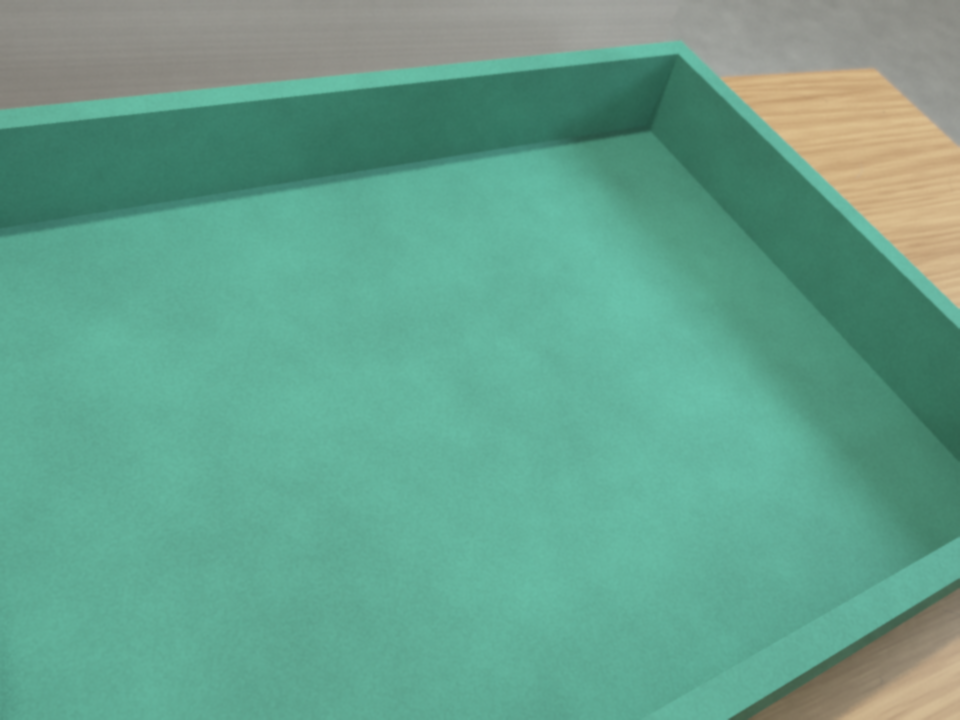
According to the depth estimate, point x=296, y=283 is 9.2 inches from the camera.
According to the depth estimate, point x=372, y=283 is 9.4 inches from the camera.
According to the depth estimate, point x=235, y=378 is 8.2 inches from the camera.
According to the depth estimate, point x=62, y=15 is 14.8 inches from the camera.
